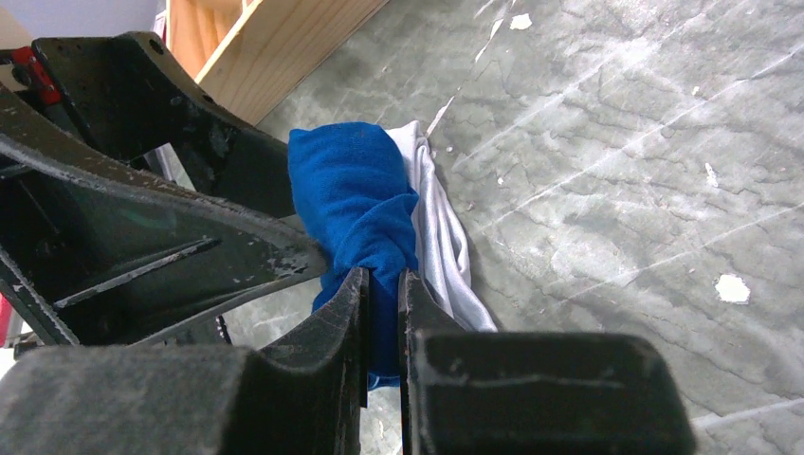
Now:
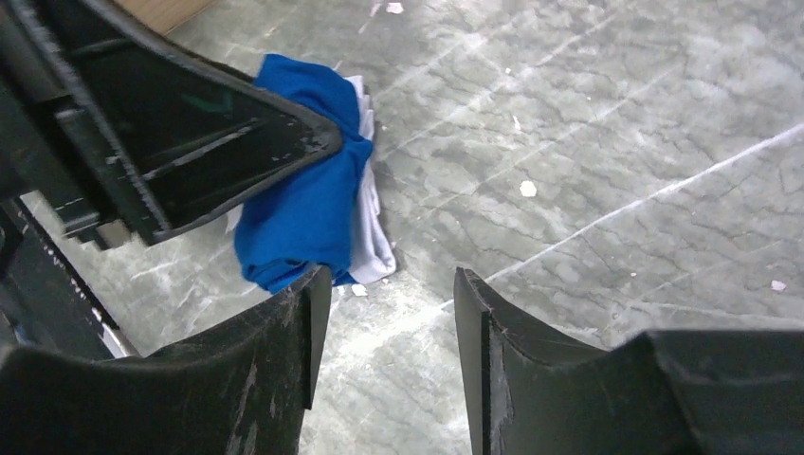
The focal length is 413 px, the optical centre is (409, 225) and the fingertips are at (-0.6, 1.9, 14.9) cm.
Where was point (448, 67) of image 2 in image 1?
[594, 94]
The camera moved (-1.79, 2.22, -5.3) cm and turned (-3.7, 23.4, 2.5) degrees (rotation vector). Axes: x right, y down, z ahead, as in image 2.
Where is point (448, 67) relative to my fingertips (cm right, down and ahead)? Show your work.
In image 1: (594, 94)
Lens distortion: small
Without the rotation = (594, 94) rotated by (3.7, -23.4, -2.5) degrees = (410, 73)
Shift in x = 410 − 448 = -38 px
Pixels from centre = 410 − 409 = 1 px
Depth = (focal length × move right − pixels from centre × move ahead) / shift = (413 × (-1.79) − 1 × (-5.3)) / (-38) = (-739.27 − (-5.3)) / (-38) = -733.97 / (-38) = 19.3 cm
Right of the camera = (x − centre x) × depth / focal length = (448 − 409) × 19.3 / 413 = 1.8 cm
Down from the camera = (y − centre y) × depth / focal length = (67 − 225) × 19.3 / 413 = -7.4 cm
From the fingertips = (right, down, depth) − fingertips = (1.8, -7.4, 19.3) − (-0.6, 1.9, 14.9) = (2.4, -9.3, 4.4) cm
Is that point where the fingertips would close? no
